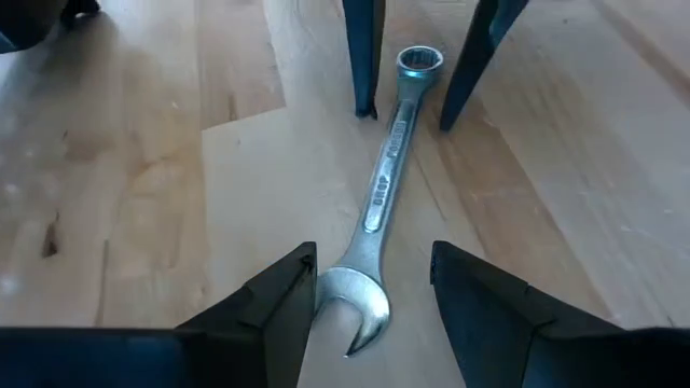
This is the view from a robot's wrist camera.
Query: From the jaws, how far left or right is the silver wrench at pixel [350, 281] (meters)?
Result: 0.009 m to the left
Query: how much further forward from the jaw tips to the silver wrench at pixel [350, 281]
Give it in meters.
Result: about 0.010 m
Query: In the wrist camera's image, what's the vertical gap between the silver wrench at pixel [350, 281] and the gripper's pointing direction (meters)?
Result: 0.016 m down
